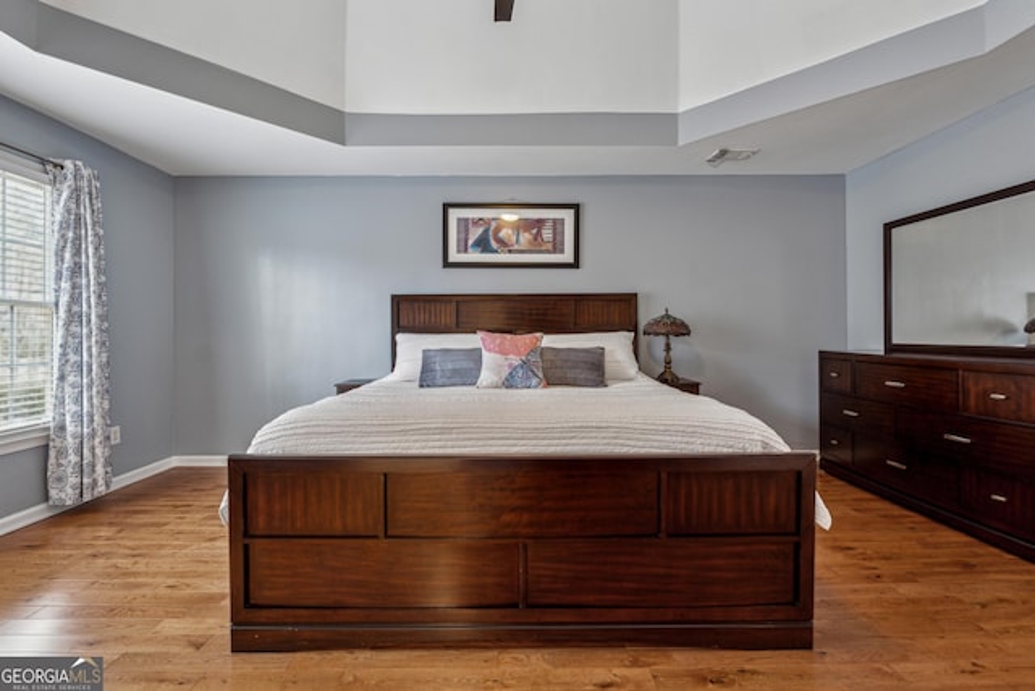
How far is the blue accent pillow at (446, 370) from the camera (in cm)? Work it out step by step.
Endpoints: (420, 368), (481, 367)
Physical span ≈ 37.5 cm
Span in the image = √((481 - 420)² + (368 - 367)²) = 61 px
Focal length ≈ 530 px
Depth = focal length · physical span / span in the image = 530 · 37.5 / 61 = 325.8 cm
